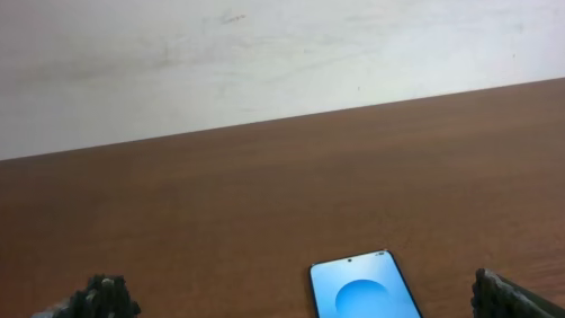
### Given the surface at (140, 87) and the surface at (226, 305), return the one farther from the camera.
the surface at (140, 87)

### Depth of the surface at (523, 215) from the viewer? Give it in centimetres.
roughly 34cm

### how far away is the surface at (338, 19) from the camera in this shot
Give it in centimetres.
roughly 55cm

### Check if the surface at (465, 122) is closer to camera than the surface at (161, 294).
nope

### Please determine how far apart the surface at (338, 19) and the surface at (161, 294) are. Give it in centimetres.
roughly 44cm

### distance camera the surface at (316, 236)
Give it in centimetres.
roughly 36cm

